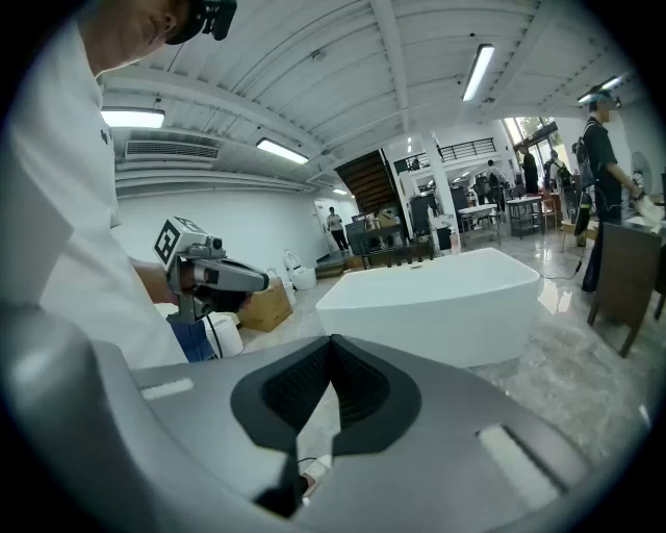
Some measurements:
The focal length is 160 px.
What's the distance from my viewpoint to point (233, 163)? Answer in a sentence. The distance from the camera to point (233, 163) comes out to 8.0 feet.
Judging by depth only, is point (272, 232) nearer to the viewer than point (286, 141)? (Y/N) N
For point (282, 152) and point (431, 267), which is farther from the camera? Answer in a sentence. Ranking point (282, 152) and point (431, 267) by depth, the farther comes out as point (282, 152).
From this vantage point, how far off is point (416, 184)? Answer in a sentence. Measured from the camera, point (416, 184) is 24.7 feet away.
